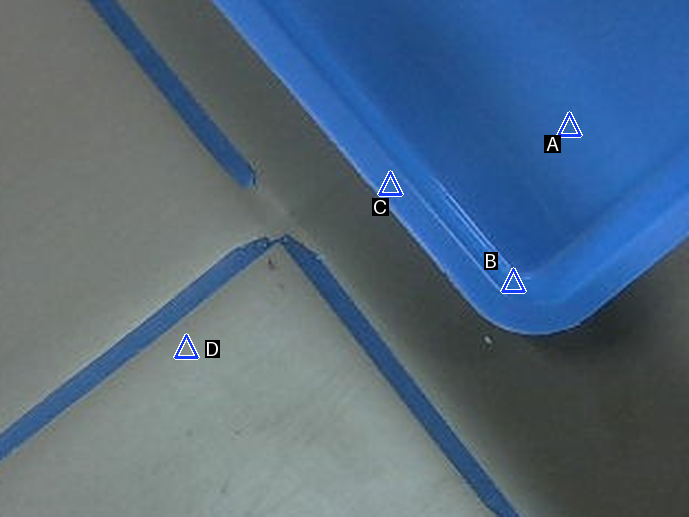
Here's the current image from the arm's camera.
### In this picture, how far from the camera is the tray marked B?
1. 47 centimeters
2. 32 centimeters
1

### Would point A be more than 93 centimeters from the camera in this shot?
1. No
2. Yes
1

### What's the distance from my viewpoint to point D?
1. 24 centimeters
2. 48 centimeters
2

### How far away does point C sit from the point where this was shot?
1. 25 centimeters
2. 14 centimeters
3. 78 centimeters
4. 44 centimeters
4

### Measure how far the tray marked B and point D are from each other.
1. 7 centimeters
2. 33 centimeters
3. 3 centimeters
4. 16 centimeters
4

